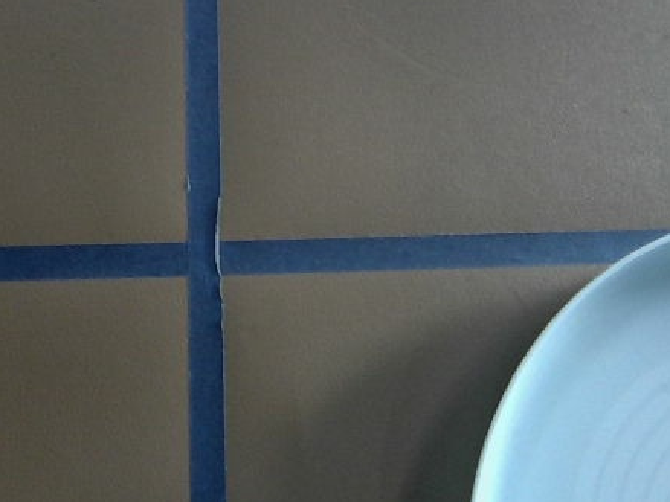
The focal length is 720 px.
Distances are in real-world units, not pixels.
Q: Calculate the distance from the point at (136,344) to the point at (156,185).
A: Approximately 46mm.
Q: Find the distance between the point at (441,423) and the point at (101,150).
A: Approximately 127mm.
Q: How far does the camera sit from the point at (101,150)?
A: Approximately 206mm.
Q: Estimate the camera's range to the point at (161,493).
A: Approximately 201mm.
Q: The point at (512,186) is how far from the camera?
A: Approximately 221mm.
